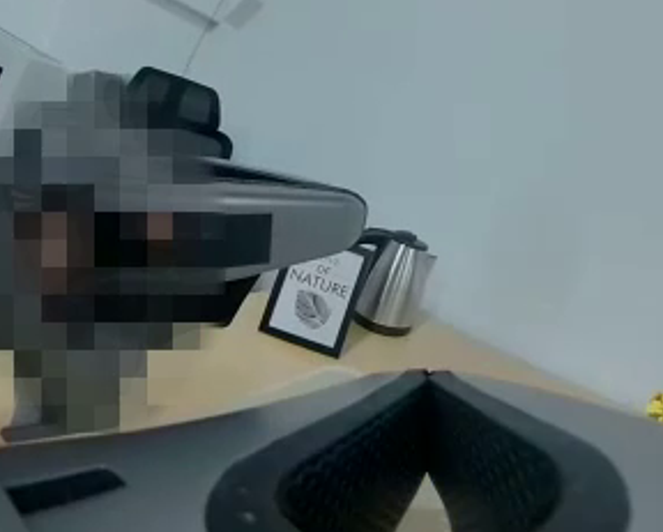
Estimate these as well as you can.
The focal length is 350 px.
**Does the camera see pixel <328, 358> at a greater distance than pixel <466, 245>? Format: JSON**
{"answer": false}

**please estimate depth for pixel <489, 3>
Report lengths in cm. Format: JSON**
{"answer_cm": 79}

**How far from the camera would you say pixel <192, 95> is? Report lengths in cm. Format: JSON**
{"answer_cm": 124}

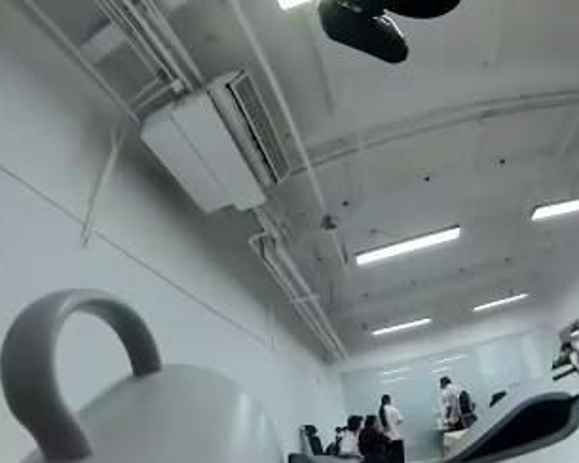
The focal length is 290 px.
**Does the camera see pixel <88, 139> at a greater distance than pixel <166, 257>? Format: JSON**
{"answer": false}

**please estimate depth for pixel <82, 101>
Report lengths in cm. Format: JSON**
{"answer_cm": 166}

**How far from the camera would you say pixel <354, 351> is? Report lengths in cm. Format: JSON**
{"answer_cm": 571}

